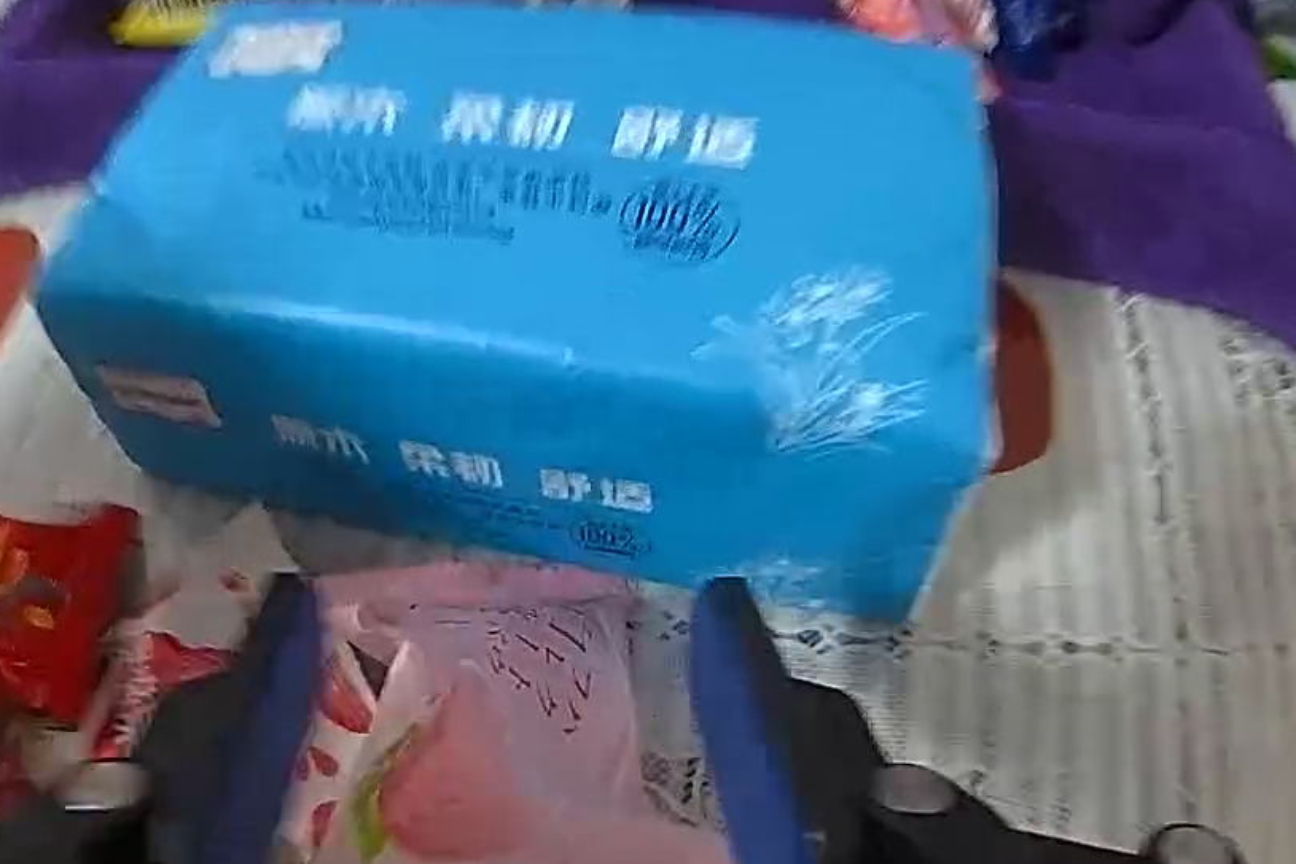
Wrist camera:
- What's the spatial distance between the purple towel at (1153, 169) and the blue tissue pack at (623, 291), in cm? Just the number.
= 12.6
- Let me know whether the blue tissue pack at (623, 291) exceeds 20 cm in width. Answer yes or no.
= no
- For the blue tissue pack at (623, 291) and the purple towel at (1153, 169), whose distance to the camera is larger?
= purple towel
